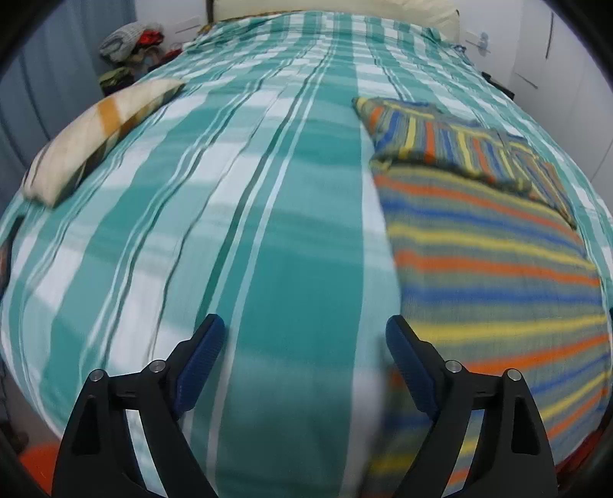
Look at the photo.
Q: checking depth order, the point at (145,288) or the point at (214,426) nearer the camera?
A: Weighing the point at (145,288) against the point at (214,426) for camera distance, the nearer is the point at (214,426).
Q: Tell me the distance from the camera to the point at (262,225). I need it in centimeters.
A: Seen from the camera, the point at (262,225) lies at a depth of 17.1 centimetres.
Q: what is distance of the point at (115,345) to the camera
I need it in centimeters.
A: The depth of the point at (115,345) is 11.8 centimetres.
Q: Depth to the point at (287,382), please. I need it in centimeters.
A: The camera is separated from the point at (287,382) by 11.4 centimetres.
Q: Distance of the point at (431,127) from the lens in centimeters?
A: The camera is separated from the point at (431,127) by 26.0 centimetres.
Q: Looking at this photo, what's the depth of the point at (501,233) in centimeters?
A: The camera sees the point at (501,233) at a depth of 16.7 centimetres.
